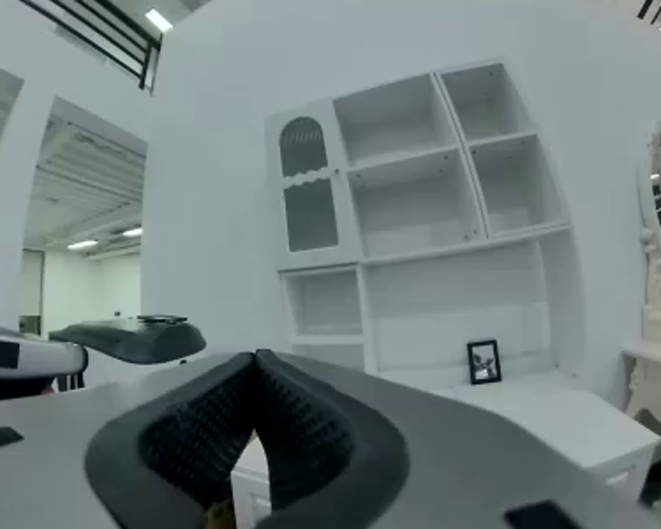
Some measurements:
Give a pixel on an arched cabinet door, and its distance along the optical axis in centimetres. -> column 298, row 182, 100 centimetres
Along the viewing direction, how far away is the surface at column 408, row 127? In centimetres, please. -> 116
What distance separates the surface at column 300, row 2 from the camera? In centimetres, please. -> 135
